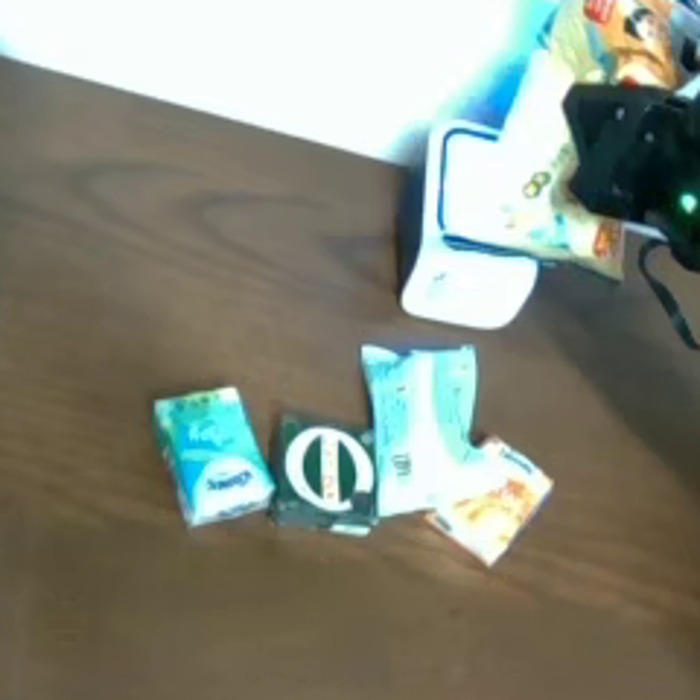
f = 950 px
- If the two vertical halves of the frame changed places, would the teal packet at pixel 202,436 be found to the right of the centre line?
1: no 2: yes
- 2
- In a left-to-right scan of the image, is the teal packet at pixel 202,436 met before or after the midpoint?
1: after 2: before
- 2
